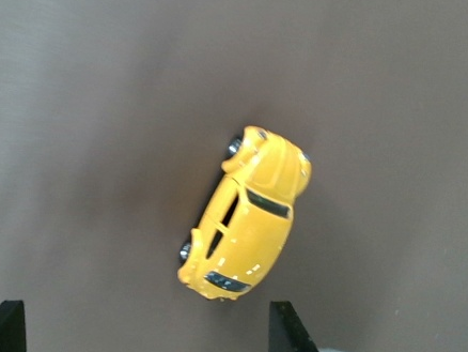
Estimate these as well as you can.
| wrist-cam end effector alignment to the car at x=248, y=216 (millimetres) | right: 50, up: 22 |
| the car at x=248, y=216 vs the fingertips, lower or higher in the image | higher |
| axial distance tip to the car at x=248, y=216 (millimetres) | 59 |
